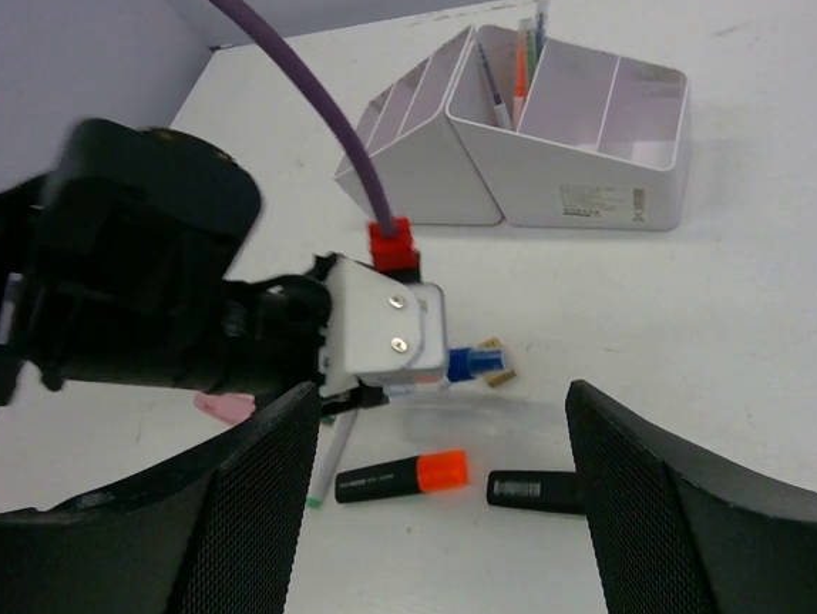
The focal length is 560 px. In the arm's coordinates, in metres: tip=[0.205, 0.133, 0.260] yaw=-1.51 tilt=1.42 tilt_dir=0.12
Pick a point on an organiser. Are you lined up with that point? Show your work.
Organiser: at (537, 171)
Where the gripper would land, going straight down: (610, 531)
Offset right in the picture ≈ -0.005 m
Offset up in the picture ≈ 0.239 m
Picture right, in the arm's axes = (cos(yaw), sin(yaw)) = (cos(-1.51), sin(-1.51)) = (0.061, -0.998)
Picture up, in the arm's axes = (-sin(yaw), cos(yaw)) = (0.998, 0.061)
Move = offset right × picture right + offset up × picture up = -0.005 × (0.061, -0.998) + 0.239 × (0.998, 0.061) = (0.238, 0.020) m
Target = tip + move = (0.205, 0.133) + (0.238, 0.020) = (0.443, 0.153) m
Length of the move = √(0.238² + 0.020²) = 0.239 m
Lined up (within 0.02 m)? 0.239 ≥ 0.02, so no
